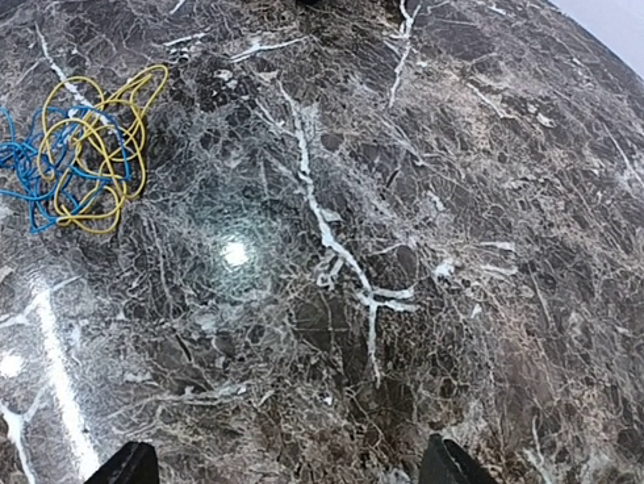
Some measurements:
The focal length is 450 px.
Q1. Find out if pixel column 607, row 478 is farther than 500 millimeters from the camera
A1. no

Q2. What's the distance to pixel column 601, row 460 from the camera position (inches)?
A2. 7.8 inches

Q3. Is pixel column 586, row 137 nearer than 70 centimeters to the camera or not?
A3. yes

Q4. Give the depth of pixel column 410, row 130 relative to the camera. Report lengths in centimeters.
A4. 30.8 centimeters

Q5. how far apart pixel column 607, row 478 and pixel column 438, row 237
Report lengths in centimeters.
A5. 17.7 centimeters

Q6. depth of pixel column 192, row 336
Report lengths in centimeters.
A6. 23.4 centimeters

